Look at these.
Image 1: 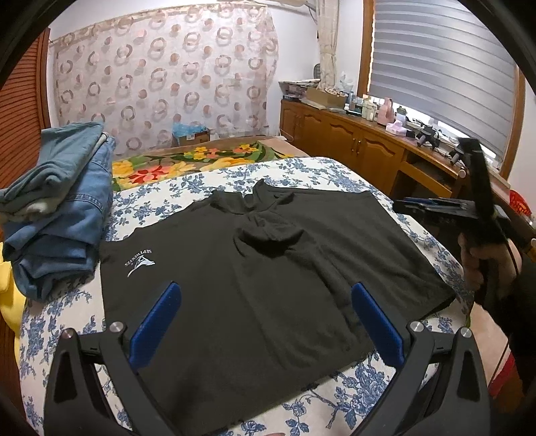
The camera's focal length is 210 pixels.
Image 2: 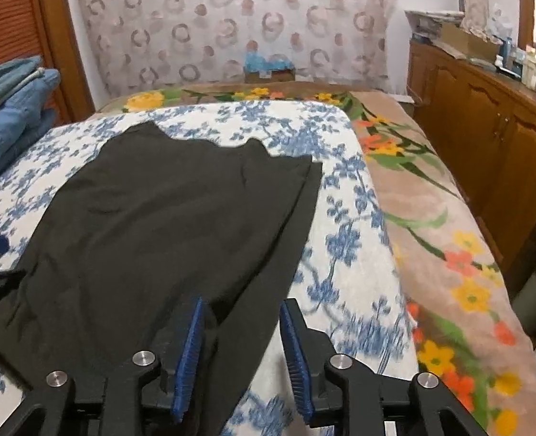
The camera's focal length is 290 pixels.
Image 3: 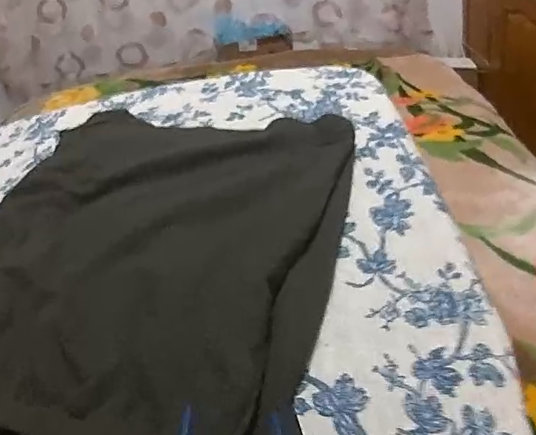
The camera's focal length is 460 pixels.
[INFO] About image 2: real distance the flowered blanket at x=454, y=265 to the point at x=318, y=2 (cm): 185.0
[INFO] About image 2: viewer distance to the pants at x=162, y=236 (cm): 19.2
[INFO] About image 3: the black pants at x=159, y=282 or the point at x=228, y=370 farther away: black pants at x=159, y=282
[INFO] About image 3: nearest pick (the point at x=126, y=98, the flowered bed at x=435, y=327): flowered bed at x=435, y=327
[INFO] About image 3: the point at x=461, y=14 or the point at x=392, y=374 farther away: point at x=461, y=14
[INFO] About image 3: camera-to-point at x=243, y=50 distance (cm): 188.1
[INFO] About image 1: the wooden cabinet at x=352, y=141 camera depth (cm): 136.2
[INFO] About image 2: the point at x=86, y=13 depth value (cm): 152.8
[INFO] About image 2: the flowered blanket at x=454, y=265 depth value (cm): 49.4
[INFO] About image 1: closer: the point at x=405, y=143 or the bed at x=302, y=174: bed at x=302, y=174
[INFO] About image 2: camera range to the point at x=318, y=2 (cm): 156.0
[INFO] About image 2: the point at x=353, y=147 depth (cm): 28.9
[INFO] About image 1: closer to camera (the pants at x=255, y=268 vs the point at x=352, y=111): pants at x=255, y=268
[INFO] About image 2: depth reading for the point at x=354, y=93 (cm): 124.5
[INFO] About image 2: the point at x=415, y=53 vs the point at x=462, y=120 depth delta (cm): 42.1
